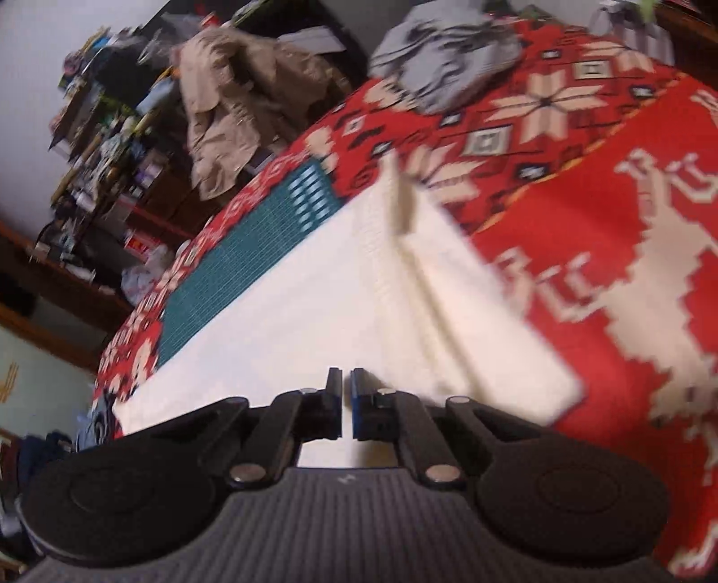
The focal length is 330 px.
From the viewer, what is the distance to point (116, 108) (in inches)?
52.90

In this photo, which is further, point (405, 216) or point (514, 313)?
point (405, 216)

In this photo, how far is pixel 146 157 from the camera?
1.474 metres

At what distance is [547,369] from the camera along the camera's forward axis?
4.57 inches

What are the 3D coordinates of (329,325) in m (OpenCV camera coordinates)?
(-0.010, 0.018, 0.202)

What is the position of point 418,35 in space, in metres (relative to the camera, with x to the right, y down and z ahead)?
(0.070, -0.249, 0.242)

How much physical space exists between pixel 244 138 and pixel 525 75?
859 mm

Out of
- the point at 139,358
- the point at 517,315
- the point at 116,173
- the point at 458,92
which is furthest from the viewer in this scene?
the point at 116,173

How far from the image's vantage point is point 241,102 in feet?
2.643

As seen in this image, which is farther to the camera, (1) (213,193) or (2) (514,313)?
(1) (213,193)

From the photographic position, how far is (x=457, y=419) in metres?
0.080

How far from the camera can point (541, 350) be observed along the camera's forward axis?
12.2 centimetres

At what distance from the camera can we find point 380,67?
0.298 m

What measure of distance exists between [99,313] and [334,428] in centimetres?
288.8

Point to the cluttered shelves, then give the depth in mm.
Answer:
(102, 135), 1436 mm

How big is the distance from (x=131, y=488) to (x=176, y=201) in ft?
6.324

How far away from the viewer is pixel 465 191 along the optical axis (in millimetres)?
195

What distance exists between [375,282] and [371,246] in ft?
0.091
